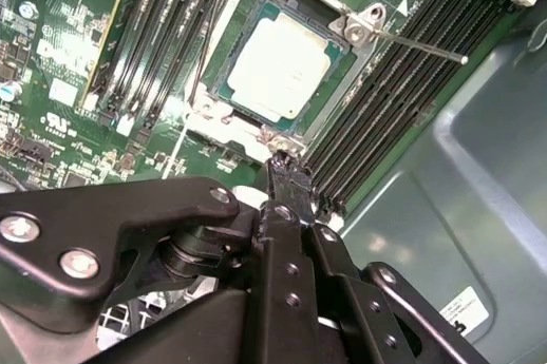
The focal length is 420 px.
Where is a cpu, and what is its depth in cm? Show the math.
Location: (278, 65)
Edge pixels: (254, 112), (304, 28)
Size in pixels = sqrt((304 - 254)**2 + (112 - 28)**2) = 98 px
Actual size ~ 4.9 cm
Depth = focal length * actual size / size in pixels = 420 * 4.9 / 98 = 21.0 cm
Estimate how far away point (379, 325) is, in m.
0.089
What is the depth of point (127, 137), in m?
0.242
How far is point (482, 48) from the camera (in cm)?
21.1
